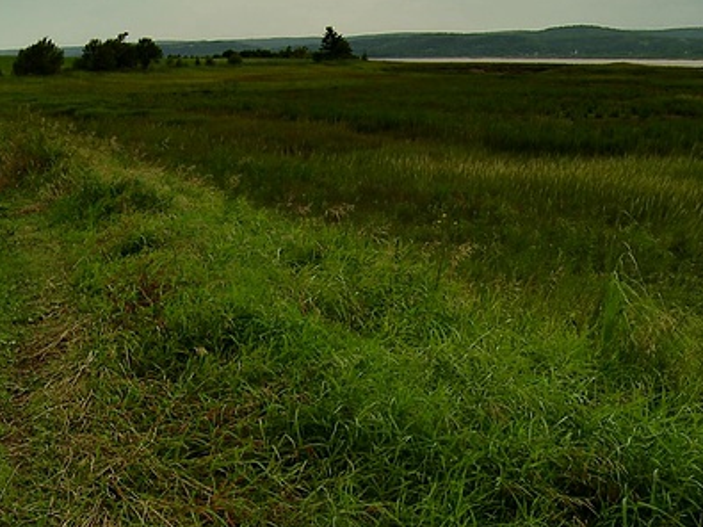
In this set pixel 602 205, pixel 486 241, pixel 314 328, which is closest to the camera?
pixel 314 328

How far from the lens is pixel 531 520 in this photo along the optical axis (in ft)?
11.0

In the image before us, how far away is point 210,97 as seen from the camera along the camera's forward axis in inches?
1381

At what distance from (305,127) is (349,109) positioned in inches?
198

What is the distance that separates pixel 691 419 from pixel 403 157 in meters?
13.3

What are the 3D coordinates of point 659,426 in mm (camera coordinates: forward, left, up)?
(3882, -1911, -1015)

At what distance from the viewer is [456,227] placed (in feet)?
34.5

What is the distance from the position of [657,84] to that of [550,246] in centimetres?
4147

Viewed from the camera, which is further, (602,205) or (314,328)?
(602,205)

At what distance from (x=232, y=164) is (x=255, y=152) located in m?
2.32

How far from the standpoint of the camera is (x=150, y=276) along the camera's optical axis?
648 cm

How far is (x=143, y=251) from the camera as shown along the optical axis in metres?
7.47

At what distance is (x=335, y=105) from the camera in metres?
29.2

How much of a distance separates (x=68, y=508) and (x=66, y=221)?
23.1 feet

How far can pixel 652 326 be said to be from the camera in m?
5.25

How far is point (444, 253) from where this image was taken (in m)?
8.98

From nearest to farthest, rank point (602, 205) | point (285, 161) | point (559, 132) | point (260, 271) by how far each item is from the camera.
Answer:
point (260, 271) < point (602, 205) < point (285, 161) < point (559, 132)

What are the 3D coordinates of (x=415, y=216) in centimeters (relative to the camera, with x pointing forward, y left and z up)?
(1146, -118, 87)

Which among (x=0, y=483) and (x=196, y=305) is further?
(x=196, y=305)

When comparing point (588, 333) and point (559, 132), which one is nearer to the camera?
point (588, 333)

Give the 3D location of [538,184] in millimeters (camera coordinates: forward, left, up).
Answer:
(13654, -4062, 1721)

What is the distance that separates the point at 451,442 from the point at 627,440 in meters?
1.02

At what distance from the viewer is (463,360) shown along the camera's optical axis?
15.5 feet
